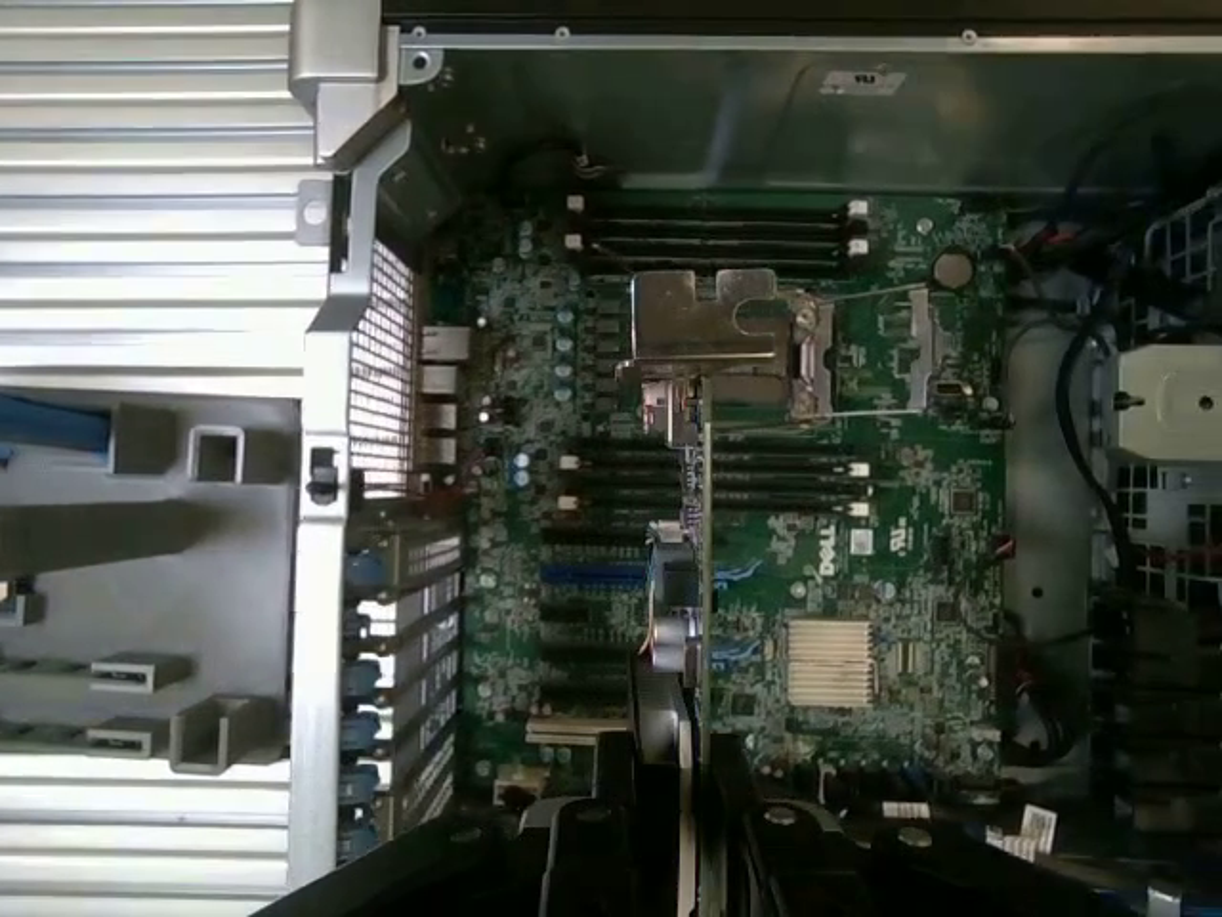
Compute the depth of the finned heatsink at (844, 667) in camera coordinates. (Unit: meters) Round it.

0.39m from the camera.

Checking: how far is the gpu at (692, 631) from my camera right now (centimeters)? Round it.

Its depth is about 14cm.

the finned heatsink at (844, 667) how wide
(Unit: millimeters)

Around 45mm across.

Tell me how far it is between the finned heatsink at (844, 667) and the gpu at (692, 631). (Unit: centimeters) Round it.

Straight line: 28cm.

